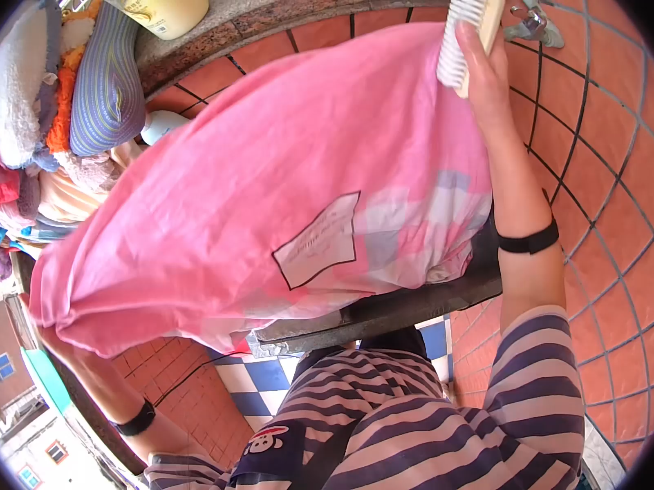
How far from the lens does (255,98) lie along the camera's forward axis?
0.147 metres

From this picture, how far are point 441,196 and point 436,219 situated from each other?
53 mm

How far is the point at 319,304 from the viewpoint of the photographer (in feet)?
1.374

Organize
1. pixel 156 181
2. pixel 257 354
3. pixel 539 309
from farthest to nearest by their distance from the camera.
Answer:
pixel 257 354 → pixel 539 309 → pixel 156 181

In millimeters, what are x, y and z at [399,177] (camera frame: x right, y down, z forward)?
(107, -100, 350)

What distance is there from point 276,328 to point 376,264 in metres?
0.251

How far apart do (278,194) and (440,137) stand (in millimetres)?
241

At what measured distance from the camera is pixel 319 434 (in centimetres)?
23.1

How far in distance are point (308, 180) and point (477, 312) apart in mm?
1024

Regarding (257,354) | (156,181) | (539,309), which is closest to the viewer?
(156,181)

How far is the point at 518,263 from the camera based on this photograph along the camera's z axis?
0.708 ft

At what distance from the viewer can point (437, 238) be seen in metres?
0.484

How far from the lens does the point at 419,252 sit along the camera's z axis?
0.508 meters

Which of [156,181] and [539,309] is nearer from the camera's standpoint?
[156,181]

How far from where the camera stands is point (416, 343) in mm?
571

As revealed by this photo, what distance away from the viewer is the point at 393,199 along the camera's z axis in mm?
384

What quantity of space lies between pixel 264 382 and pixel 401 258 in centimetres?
136.8

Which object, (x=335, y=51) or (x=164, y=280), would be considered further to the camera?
(x=164, y=280)

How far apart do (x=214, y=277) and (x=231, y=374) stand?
57.64 inches

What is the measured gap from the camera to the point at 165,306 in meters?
0.245

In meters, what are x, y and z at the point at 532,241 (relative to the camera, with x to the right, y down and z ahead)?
(0.213, -0.004, 0.196)

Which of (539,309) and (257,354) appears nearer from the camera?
(539,309)

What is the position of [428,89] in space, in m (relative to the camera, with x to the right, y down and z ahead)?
(0.120, -0.179, 0.232)
